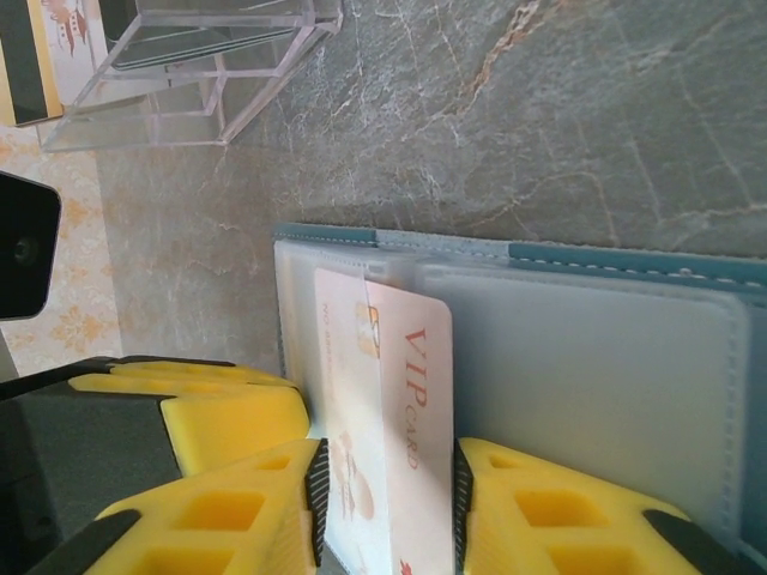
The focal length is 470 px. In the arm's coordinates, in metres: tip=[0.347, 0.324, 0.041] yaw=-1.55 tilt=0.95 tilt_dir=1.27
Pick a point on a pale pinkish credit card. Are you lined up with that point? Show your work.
Pale pinkish credit card: at (385, 336)
Spot straight below the gripper: (408, 452)
Gap right in the picture ≈ -0.008 m
Gap up in the picture ≈ 0.023 m
Picture right, in the arm's axes = (cos(yaw), sin(yaw)) = (cos(-1.55), sin(-1.55)) = (0.021, -1.000)
Picture up, in the arm's axes = (-sin(yaw), cos(yaw)) = (1.000, 0.021)
Move = gap right * picture right + gap up * picture up = -0.008 * (0.021, -1.000) + 0.023 * (1.000, 0.021) = (0.023, 0.008) m
Goal = tip + move = (0.347, 0.324) + (0.023, 0.008) = (0.370, 0.332) m
Distance to move = sqrt(0.023^2 + 0.008^2) = 0.024 m
Lined up (within 0.02 m)? 0.024 >= 0.02, so no
